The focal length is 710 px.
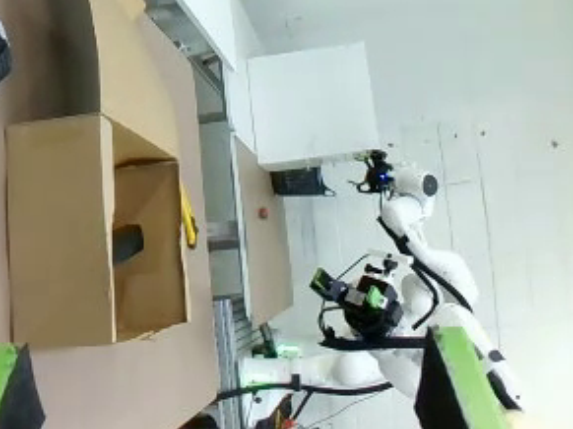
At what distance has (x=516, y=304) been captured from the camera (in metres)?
3.420

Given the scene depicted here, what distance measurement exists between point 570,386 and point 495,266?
751 millimetres

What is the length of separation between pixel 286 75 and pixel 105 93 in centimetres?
194.8

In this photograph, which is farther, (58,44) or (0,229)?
(58,44)

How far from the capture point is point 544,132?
11.231ft

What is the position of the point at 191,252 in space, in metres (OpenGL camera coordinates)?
(-0.144, -0.060, -1.093)

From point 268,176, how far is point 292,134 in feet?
1.111

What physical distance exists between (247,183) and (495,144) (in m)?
1.645

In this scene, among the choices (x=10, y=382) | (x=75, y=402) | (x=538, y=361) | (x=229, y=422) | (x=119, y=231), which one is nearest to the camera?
(x=10, y=382)

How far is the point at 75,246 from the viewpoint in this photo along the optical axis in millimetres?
529

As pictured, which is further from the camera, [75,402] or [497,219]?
[497,219]

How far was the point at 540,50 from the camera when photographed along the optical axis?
3423mm

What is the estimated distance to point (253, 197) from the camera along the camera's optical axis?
2396mm

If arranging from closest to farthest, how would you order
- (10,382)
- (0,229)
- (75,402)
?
(10,382) → (0,229) → (75,402)

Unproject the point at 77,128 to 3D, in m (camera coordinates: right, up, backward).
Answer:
(-0.162, 0.066, -0.537)

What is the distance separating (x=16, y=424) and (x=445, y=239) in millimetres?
3437

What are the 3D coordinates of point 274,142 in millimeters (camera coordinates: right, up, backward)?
(-39, 249, -2475)

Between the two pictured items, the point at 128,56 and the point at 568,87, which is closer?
the point at 128,56

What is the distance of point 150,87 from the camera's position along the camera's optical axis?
0.690 meters

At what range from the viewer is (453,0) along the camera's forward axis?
11.285 ft

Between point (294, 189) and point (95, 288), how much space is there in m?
2.400

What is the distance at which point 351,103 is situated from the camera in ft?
7.840

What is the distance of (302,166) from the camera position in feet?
8.692
